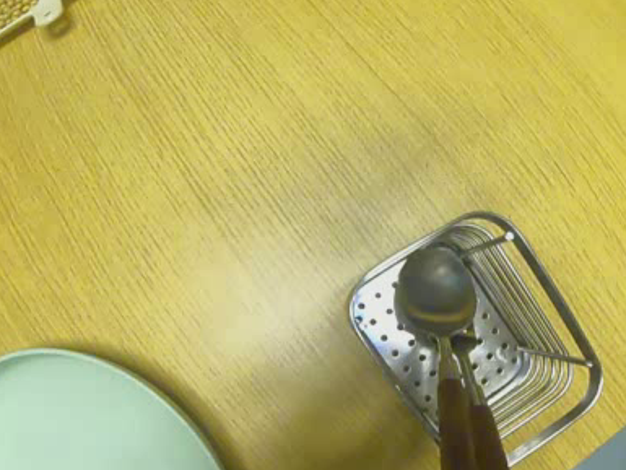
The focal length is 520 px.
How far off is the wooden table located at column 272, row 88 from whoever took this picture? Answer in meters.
About 0.322 m.
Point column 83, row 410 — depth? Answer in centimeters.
About 27.2 cm.
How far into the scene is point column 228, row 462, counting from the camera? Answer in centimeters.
About 27.3 cm.
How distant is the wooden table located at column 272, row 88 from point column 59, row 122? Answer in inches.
About 6.0 in.
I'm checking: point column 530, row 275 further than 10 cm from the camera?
Yes.
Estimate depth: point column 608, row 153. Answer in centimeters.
About 30.1 cm.
